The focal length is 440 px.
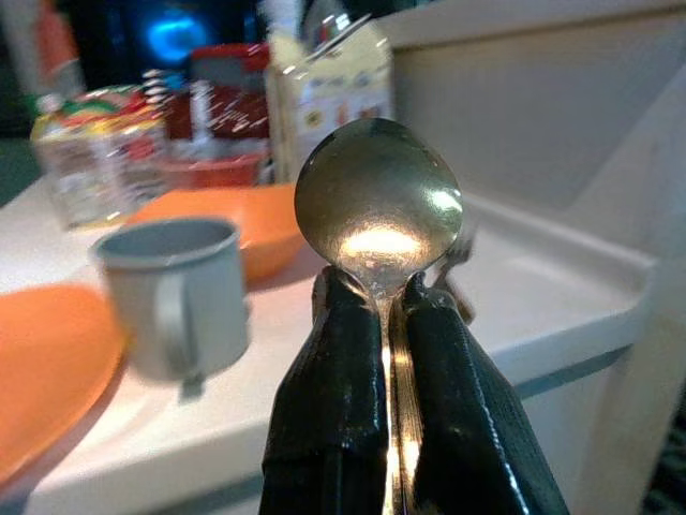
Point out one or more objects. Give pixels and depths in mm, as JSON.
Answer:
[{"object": "shiny metal spoon", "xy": [377, 205], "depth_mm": 110}]

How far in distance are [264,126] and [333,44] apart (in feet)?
0.457

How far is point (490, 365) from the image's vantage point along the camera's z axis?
0.070 m

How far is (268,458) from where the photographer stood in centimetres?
6.1

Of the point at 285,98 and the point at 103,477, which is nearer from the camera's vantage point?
the point at 103,477

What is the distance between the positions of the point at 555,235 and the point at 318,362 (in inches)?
14.95

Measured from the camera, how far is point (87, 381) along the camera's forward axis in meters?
0.247

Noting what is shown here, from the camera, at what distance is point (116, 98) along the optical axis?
59.7 cm

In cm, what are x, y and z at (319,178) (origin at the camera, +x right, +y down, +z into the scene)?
(-0.7, -2.1, 11.6)

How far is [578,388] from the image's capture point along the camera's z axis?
37.6 centimetres

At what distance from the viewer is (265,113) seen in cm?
58.9

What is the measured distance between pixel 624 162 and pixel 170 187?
1.454ft

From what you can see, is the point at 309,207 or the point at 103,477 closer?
the point at 309,207

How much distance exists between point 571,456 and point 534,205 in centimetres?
24.1

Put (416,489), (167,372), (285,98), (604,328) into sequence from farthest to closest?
(285,98) > (604,328) > (167,372) > (416,489)

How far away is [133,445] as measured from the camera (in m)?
0.219

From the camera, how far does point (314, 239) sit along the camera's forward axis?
0.358ft

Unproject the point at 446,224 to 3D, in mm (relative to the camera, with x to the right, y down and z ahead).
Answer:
(24, -8, 108)
